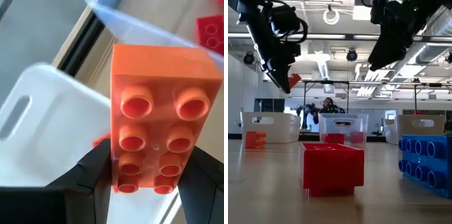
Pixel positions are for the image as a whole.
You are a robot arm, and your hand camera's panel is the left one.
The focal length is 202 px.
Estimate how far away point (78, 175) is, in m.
0.066
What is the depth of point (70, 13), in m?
1.302
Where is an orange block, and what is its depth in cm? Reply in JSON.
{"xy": [164, 118], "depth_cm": 6.4}
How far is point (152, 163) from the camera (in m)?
0.080
